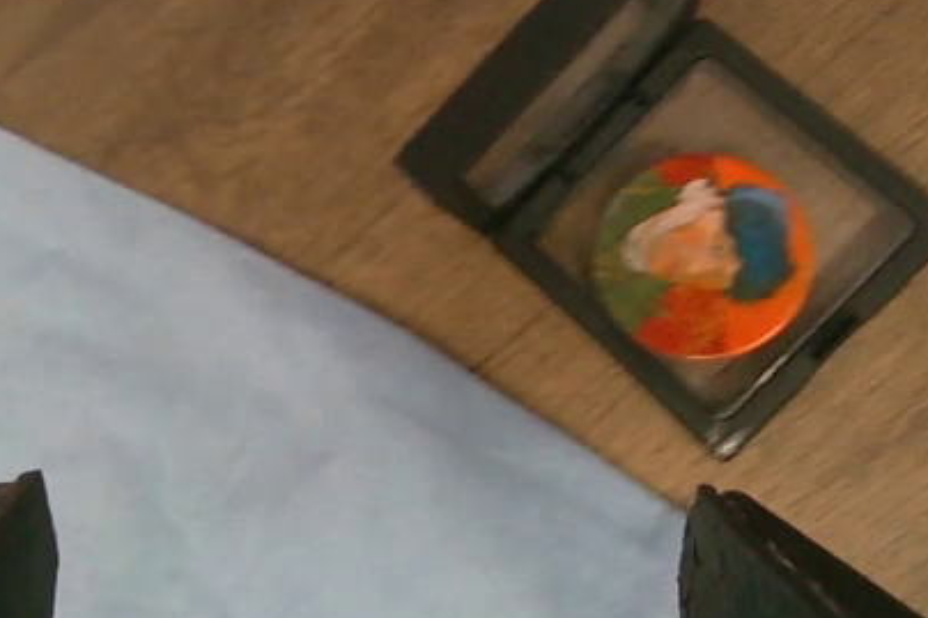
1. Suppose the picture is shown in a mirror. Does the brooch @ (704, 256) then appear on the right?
no
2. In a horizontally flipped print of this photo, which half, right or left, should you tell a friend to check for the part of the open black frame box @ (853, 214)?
left
